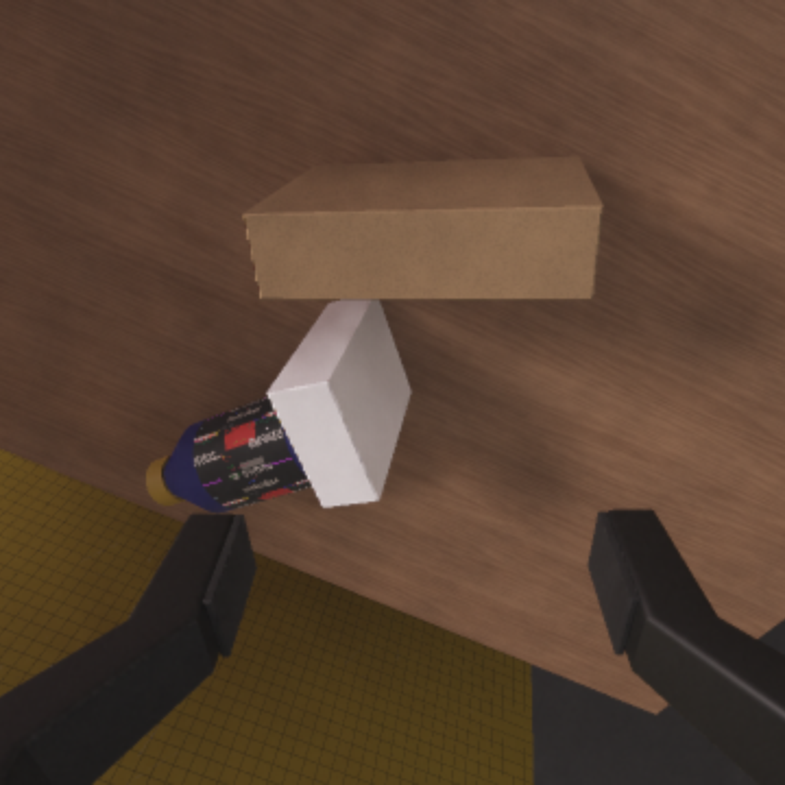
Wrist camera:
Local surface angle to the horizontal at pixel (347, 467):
1 degree
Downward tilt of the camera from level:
56 degrees
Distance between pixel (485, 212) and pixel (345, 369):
0.092 metres
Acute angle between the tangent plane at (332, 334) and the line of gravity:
0 degrees
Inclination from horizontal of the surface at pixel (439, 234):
0 degrees
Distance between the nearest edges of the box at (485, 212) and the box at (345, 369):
0.032 metres
